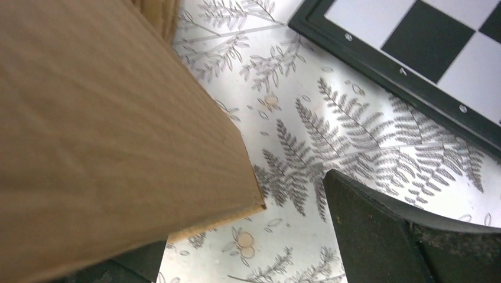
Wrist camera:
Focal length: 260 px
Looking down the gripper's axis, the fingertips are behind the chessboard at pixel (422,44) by 4.8cm.
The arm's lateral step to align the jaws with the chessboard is 9.2cm right.
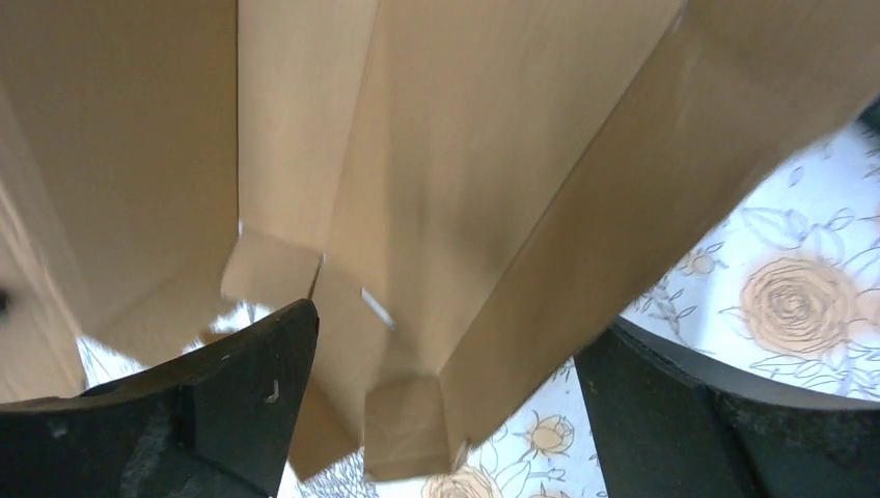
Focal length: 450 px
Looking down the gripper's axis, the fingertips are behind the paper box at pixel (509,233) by 2.4cm.
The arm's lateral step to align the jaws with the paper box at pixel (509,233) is 2.3cm right.
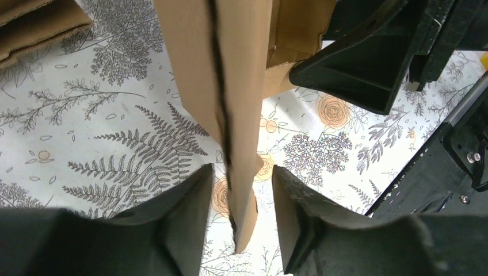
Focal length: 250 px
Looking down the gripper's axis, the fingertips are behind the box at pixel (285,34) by 16.0cm.
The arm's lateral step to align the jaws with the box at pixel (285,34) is 4.3cm right.
